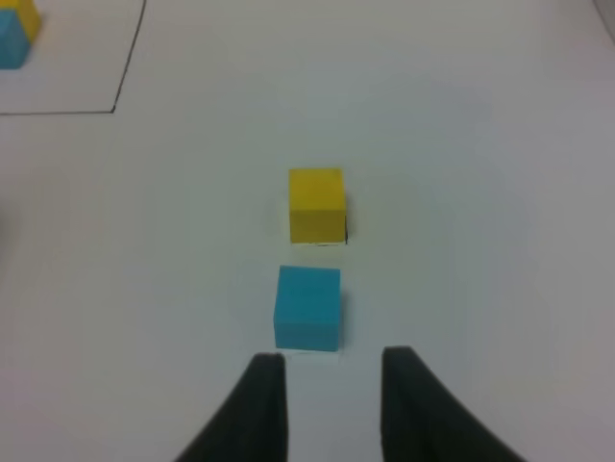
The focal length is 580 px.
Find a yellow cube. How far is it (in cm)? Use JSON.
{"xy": [316, 204], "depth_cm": 41.8}
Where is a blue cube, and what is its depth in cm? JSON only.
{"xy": [308, 309], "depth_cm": 36.6}
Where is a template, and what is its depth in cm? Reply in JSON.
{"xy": [12, 29], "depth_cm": 57.5}
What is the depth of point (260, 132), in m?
0.525
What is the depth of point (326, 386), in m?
0.376
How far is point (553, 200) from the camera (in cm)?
47.8
